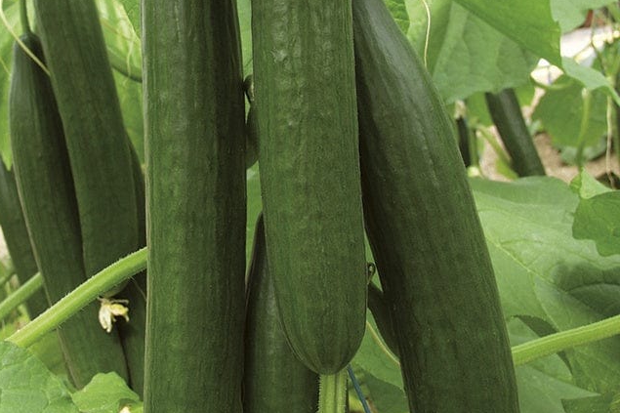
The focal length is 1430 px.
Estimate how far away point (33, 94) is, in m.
1.144
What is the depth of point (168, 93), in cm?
87.3
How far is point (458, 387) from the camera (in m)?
0.859
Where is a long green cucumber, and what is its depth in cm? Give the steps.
Position in the image: (53, 212)
Edge pixels: (20, 39), (91, 376)
Size in pixels = sqrt((91 - 20)^2 + (376 - 39)^2) = 344 px
Actual size: about 27.4 cm
Distance = focal length * actual size / size in pixels = 1430 * 27.4 / 344 = 113.9 cm
